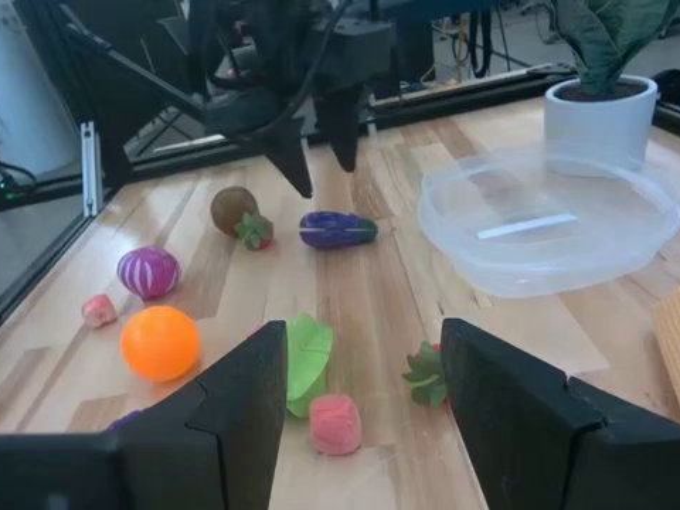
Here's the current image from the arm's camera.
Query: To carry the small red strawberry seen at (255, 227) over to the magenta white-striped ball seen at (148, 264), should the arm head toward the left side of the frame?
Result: yes
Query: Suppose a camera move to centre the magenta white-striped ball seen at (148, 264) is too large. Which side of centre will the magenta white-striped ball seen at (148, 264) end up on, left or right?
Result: right
